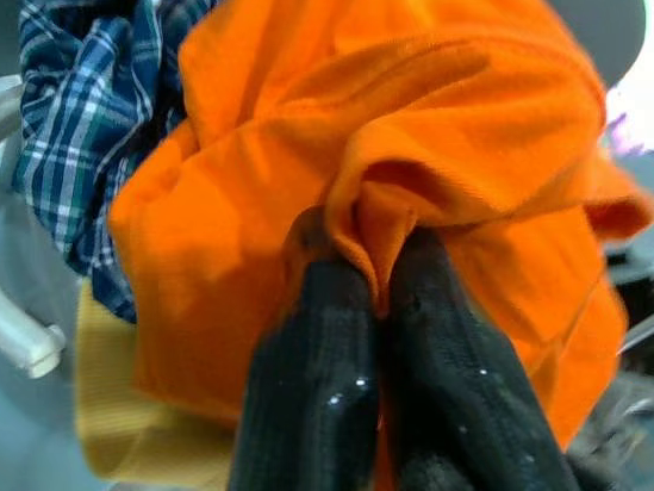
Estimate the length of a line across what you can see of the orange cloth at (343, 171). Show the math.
Real size ≈ 13.2 cm
Edge pixels: (147, 158), (642, 193)
Size in the image = √((642 - 147)² + (193 - 158)²) = 496 px
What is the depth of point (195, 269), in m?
0.111
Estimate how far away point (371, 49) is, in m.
0.109
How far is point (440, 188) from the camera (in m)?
0.079
